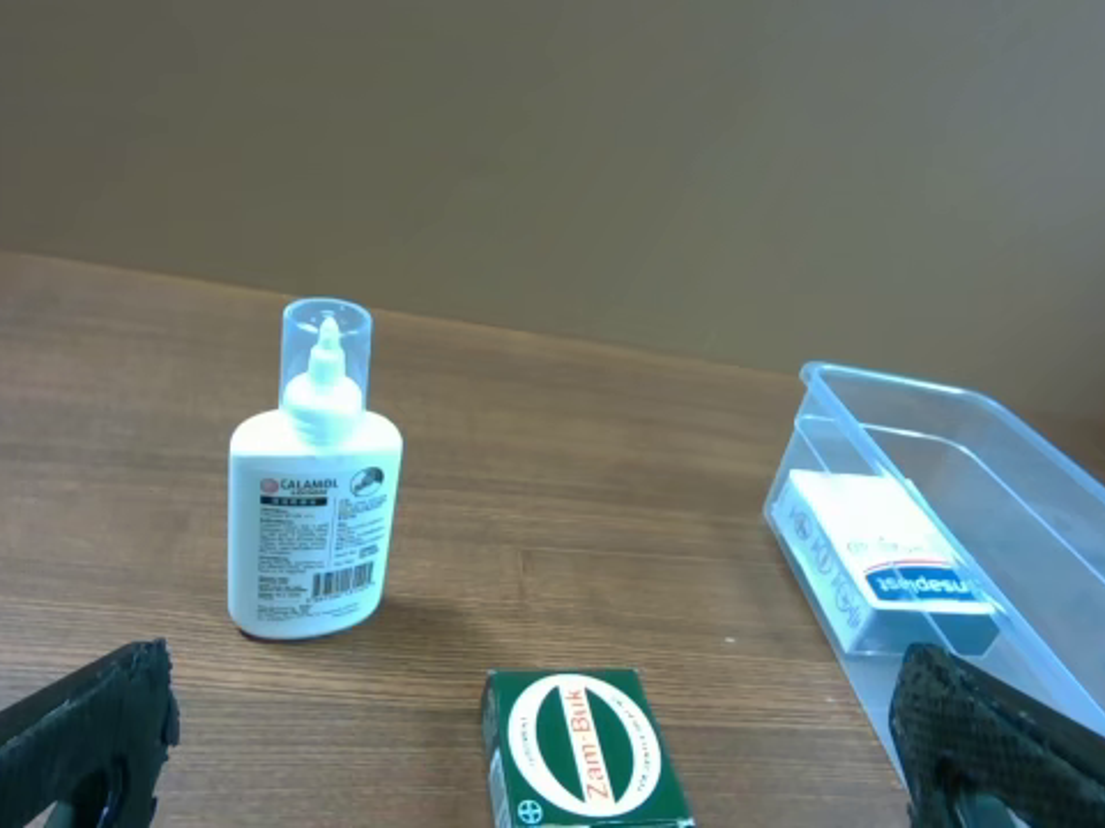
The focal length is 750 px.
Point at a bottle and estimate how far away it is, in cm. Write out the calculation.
Location: (318, 507)
Edges: (229, 469), (399, 469)
Apparent size = 399 − 229 = 170 px
Real size ≈ 6.0 cm
Depth = focal length × real size ÷ apparent size = 750 × 6.0 ÷ 170 = 26.5 cm
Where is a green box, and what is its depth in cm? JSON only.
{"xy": [588, 748], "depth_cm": 26.3}
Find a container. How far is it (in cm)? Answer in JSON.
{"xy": [1090, 530], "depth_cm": 37.6}
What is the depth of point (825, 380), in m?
0.429
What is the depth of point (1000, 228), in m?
0.626
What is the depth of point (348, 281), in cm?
59.8
